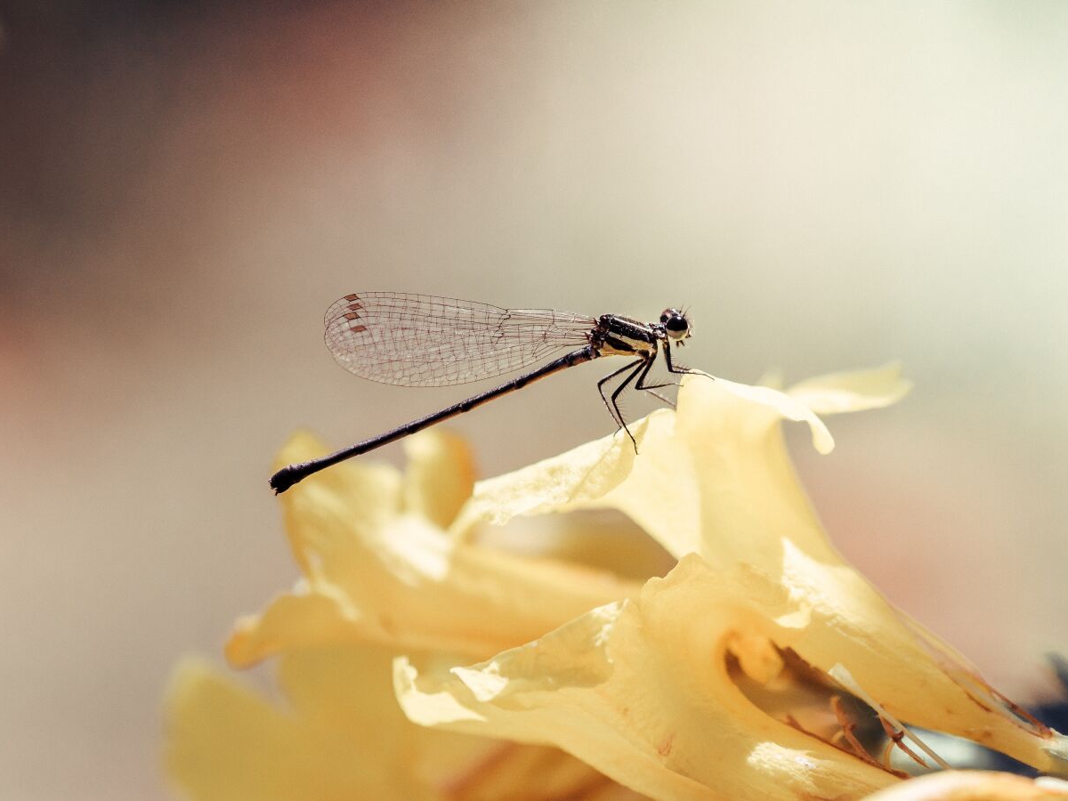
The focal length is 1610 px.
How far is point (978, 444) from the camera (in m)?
0.148
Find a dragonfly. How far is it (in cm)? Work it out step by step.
Location: (481, 352)
Edge pixels: (336, 360), (691, 335)
Size in pixels = √((691 - 336)² + (360 - 335)²) = 356 px
Real size ≈ 2.8 cm
Distance from the camera = focal length × real size / size in pixels = 1610 × 2.8 / 356 = 12.7 cm
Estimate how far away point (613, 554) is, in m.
0.105
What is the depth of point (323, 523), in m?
0.092
